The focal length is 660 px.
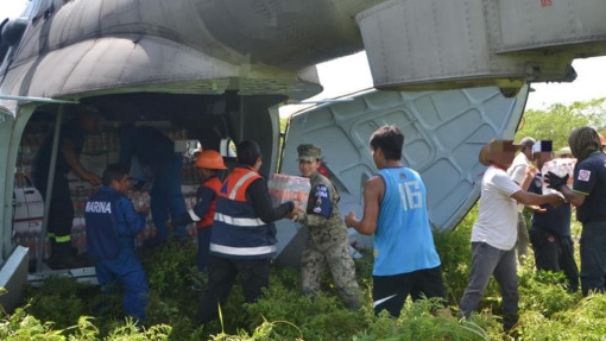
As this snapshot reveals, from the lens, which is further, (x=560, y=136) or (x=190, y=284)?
(x=560, y=136)

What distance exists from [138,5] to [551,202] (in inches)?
156

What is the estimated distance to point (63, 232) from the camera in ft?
23.9

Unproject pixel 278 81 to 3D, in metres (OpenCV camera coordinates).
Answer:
(-0.21, -0.79, 5.86)

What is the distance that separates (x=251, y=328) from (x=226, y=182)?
1.14 m

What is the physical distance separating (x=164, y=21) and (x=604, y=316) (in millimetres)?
4261

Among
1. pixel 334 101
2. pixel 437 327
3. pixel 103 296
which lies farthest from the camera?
pixel 334 101

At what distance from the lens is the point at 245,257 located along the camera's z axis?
5.10m

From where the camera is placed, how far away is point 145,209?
833cm

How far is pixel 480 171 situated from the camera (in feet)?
26.0

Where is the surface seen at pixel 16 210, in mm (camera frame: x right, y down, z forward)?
(-3071, 437, 7400)

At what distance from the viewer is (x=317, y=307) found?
482 centimetres

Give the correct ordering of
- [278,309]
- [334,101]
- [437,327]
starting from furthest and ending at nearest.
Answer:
[334,101]
[278,309]
[437,327]

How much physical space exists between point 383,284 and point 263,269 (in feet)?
3.27

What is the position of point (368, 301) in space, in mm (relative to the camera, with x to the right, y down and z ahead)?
(600, 1186, 5921)

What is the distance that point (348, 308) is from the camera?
5350 millimetres

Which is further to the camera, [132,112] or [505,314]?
[132,112]

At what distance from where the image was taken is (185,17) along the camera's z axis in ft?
18.2

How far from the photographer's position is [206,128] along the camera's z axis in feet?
26.6

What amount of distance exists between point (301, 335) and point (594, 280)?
2.73m

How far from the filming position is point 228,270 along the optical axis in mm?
5205

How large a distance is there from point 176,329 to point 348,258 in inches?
57.5

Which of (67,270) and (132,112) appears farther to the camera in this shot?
(132,112)
